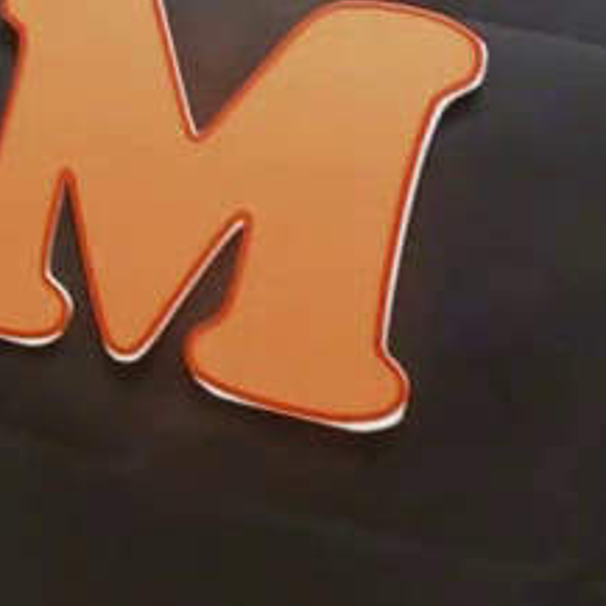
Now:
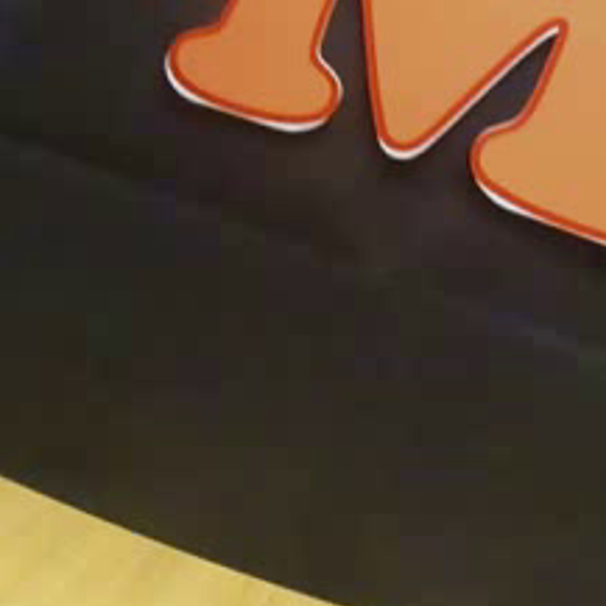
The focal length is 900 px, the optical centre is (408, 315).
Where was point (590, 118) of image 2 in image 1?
[286, 302]
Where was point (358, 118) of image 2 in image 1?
[88, 328]
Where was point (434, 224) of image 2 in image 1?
[170, 419]
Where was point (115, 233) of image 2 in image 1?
out of view
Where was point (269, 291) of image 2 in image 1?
[44, 489]
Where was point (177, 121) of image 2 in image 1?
out of view
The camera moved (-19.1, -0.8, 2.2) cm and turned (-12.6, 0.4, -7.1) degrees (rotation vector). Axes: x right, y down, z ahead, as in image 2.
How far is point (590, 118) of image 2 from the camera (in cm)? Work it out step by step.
Match in image 1: (286, 302)
Lens distortion: too large to triangulate
Depth by eye ~ 55.6 cm
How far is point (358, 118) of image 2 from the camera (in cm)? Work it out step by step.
Match in image 1: (88, 328)
Lens distortion: too large to triangulate
Depth by eye ~ 57.9 cm
